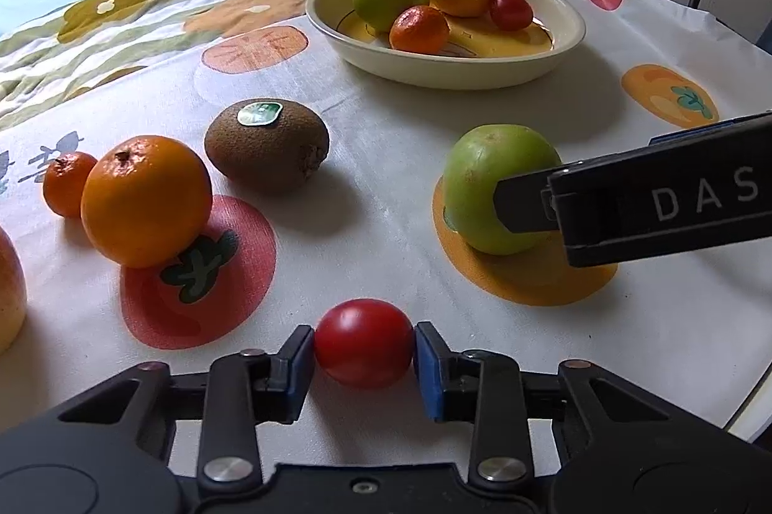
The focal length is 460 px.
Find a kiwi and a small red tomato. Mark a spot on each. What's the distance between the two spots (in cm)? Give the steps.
Kiwi: pixel (271, 155), depth ≈ 20.1 cm
Small red tomato: pixel (364, 339), depth ≈ 13.6 cm
Difference in the image plane ≈ 7.8 cm
Depth difference = 20.1 − 13.6 = 6.5 cm
Straight-line distance = √(difference in the image plane² + depth difference²) = √(7.8² + 6.5²) = 10.2 cm
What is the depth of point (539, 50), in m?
0.306
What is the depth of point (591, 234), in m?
0.102
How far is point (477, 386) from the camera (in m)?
0.101
